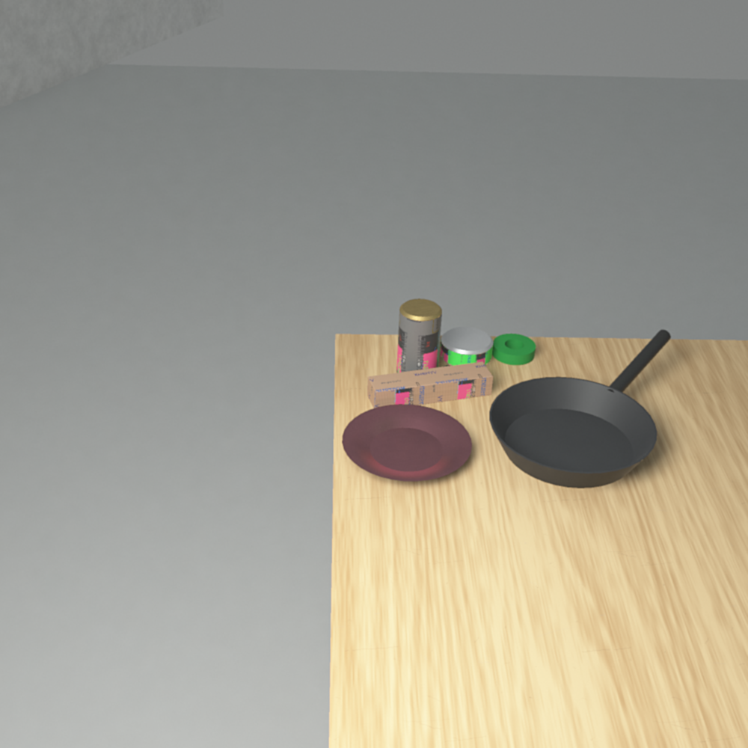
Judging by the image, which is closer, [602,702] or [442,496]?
[602,702]

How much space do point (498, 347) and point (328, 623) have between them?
93.4cm

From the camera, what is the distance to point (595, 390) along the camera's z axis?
1.65m

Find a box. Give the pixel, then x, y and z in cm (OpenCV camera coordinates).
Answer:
[430, 385], at (8.6, 1.8, 164.5)

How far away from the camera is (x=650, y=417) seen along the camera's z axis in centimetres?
157.1

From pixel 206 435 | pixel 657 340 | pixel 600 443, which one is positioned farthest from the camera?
pixel 206 435

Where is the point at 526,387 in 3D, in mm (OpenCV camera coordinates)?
(232, 20, 1642)

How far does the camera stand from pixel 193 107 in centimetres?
526.7

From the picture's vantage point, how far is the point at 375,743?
113.0cm

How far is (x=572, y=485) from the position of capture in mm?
1494

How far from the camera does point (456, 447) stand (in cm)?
155.1

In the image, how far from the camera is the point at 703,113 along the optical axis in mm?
5430

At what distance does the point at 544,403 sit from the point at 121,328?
2123 millimetres

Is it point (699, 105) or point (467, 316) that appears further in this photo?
point (699, 105)

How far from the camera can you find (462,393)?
1.67 m

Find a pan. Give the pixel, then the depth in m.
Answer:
(577, 425), 1.619 m

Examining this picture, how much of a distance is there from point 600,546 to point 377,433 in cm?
36.9

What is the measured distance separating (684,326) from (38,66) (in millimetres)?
3477

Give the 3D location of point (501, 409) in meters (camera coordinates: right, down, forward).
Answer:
(0.189, 0.053, 1.604)
